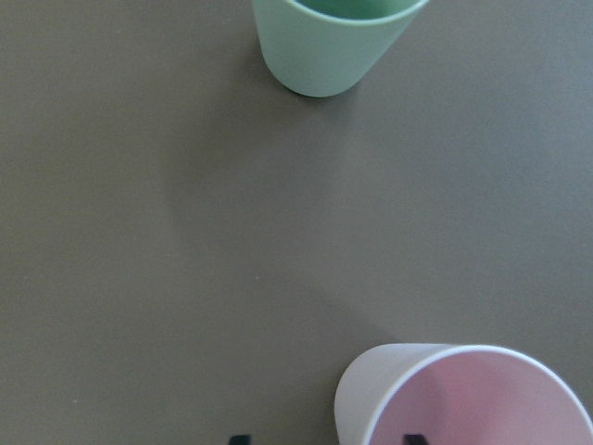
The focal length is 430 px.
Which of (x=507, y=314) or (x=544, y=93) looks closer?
(x=507, y=314)

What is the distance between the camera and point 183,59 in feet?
0.715

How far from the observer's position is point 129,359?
0.633 feet

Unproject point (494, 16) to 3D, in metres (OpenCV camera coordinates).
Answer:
(0.112, -0.119, 0.244)

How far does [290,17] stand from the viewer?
149mm

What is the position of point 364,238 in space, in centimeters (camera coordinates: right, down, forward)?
(3.4, 0.7, 21.5)

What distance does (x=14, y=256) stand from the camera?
194 mm

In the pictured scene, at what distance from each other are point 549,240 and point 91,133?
9.39 inches

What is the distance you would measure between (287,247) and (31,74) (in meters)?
0.150

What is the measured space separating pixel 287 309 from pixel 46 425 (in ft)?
0.378

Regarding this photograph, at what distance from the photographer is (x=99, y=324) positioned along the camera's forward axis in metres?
0.194

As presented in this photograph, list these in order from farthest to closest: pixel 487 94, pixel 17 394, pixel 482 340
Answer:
pixel 487 94, pixel 482 340, pixel 17 394

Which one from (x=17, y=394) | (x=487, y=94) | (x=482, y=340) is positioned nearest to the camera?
(x=17, y=394)

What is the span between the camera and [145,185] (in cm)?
20.6

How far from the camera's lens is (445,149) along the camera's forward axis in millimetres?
227

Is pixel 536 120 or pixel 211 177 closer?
pixel 211 177

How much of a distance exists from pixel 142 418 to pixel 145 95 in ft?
0.495

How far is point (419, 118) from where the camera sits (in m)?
0.228

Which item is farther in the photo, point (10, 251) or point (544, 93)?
point (544, 93)

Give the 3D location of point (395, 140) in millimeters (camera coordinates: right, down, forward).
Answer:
(51, -44, 225)

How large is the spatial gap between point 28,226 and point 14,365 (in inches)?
2.42

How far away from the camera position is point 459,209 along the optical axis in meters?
0.223
